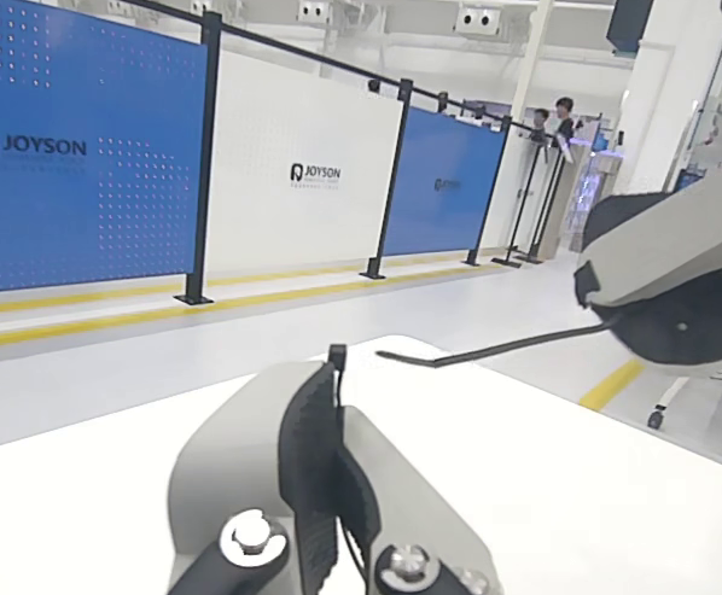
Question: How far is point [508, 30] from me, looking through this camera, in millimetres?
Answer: 5853 millimetres

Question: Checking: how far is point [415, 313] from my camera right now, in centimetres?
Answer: 316.9 centimetres

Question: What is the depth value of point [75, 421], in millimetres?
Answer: 1533 millimetres

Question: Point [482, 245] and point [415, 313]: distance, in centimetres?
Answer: 169.8 centimetres

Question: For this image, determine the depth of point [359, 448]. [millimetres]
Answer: 114 millimetres

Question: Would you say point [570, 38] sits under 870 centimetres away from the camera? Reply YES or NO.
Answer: YES

